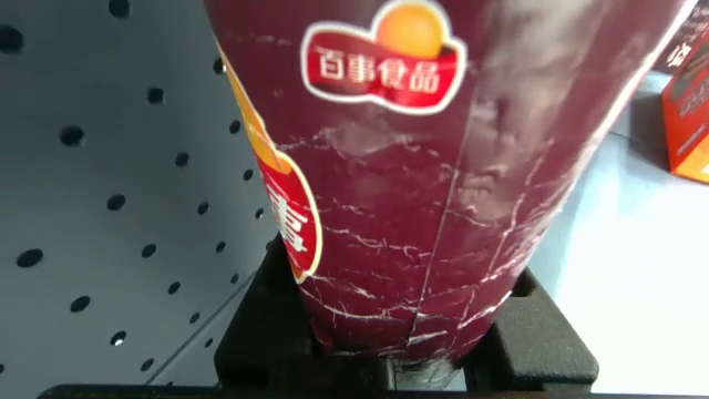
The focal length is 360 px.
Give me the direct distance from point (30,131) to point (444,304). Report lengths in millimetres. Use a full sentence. Measured point to point, point (30,131) and point (444,304) are 98 millimetres apart.
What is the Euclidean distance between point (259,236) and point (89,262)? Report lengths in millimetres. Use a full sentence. Taking depth into account, point (259,236) and point (89,262) are 78 millimetres apart.
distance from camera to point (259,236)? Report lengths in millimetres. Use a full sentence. From the lens, point (259,236) is about 178 millimetres away.
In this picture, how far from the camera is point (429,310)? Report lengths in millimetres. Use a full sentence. Point (429,310) is at a depth of 65 millimetres.
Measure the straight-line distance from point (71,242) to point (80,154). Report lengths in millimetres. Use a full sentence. Taking depth into account, point (71,242) and point (80,154) are 26 millimetres apart.
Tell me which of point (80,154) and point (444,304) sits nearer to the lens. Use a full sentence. The nearer to the camera, of point (80,154) and point (444,304), is point (444,304).
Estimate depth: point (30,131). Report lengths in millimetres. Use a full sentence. From the lens, point (30,131) is about 82 millimetres away.
